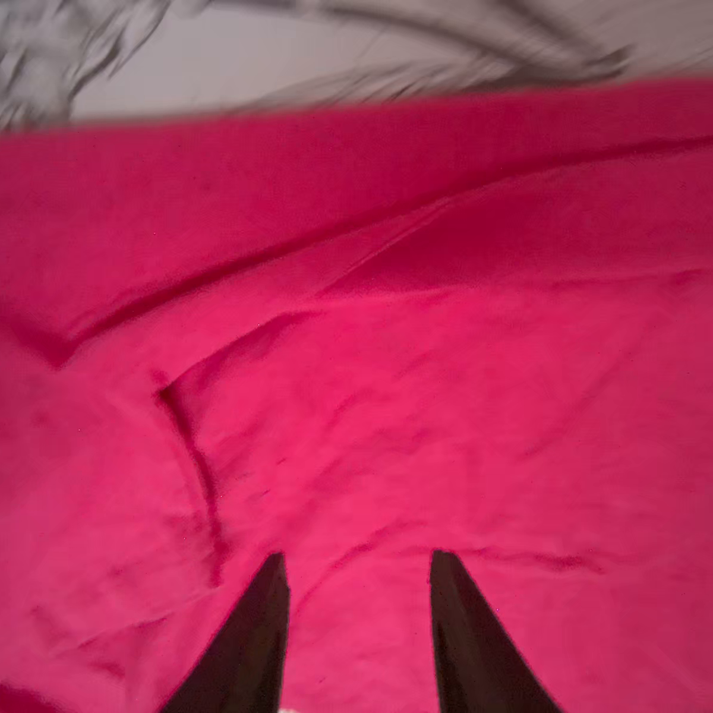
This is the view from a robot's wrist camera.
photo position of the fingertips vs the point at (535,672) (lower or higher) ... higher
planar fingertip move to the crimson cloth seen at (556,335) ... right by 8.7 cm; up by 1.2 cm
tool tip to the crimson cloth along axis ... 10.5 cm
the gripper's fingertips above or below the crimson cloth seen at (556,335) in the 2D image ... below
